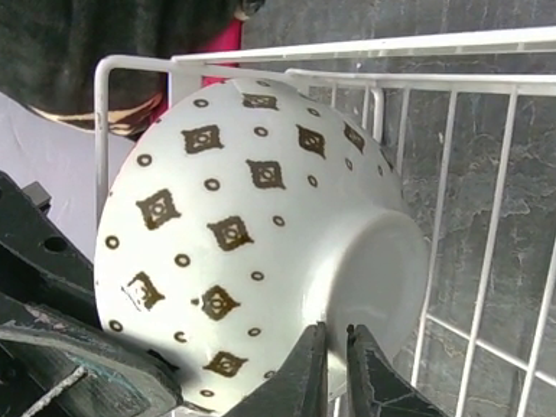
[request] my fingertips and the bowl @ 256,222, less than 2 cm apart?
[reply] no
